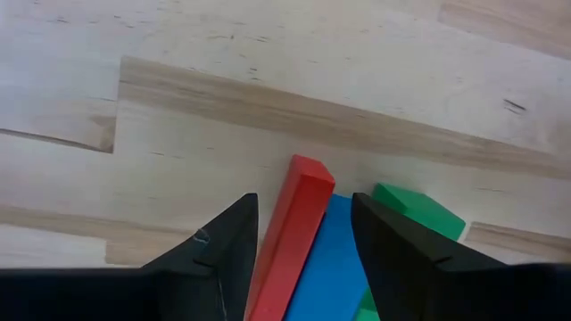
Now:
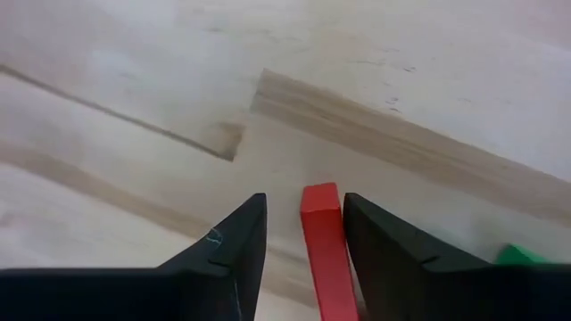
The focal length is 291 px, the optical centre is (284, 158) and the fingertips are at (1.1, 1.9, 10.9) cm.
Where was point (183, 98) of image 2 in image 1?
[43, 97]
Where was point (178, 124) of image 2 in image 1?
[45, 125]
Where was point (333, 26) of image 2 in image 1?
[181, 5]
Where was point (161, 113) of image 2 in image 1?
[22, 117]
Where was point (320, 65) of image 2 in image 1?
[178, 45]
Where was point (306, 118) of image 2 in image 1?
[176, 98]
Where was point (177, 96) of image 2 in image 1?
[36, 96]
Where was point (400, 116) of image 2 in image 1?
[262, 84]
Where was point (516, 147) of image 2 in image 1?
[365, 97]
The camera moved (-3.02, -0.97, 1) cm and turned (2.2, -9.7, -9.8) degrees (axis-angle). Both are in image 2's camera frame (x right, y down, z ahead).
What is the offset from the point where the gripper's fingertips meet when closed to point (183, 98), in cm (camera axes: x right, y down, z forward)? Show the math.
Match in image 1: (43, 97)
Lens distortion: small
Without the rotation = (43, 97) rotated by (-2.2, 9.7, 9.8) degrees = (129, 83)
Parallax in x = 129 - 183 = -54 px
Pixels from centre = 129 - 284 = -155 px
Depth = (focal length * move right - pixels from centre * move ahead) / parallax = (291 * (-3.02) - (-155) * 1) / (-54) = (-878.82 - (-155)) / (-54) = -723.82 / (-54) = 13.4 cm
Right of the camera = (x - centre x) * depth / focal length = (183 - 284) * 13.4 / 291 = -4.7 cm
Down from the camera = (y - centre y) * depth / focal length = (98 - 158) * 13.4 / 291 = -2.8 cm
From the fingertips = (right, down, depth) - fingertips = (-4.7, -2.8, 13.4) - (1.1, 1.9, 10.9) = (-5.8, -4.7, 2.5) cm
Would closing now pinch that exact spot? no
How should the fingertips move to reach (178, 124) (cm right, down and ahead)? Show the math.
Match in image 1: (45, 125)
Lens distortion: small
Without the rotation = (45, 125) rotated by (-2.2, 9.7, 9.8) degrees = (126, 108)
Parallax in x = 126 - 178 = -52 px
Pixels from centre = 126 - 284 = -158 px
Depth = (focal length * move right - pixels from centre * move ahead) / parallax = (291 * (-3.02) - (-158) * 1) / (-52) = (-878.82 - (-158)) / (-52) = -720.82 / (-52) = 13.9 cm
Right of the camera = (x - centre x) * depth / focal length = (178 - 284) * 13.9 / 291 = -5.1 cm
Down from the camera = (y - centre y) * depth / focal length = (124 - 158) * 13.9 / 291 = -1.6 cm
From the fingertips = (right, down, depth) - fingertips = (-5.1, -1.6, 13.9) - (1.1, 1.9, 10.9) = (-6.2, -3.5, 3.0) cm
Would closing now pinch that exact spot? no
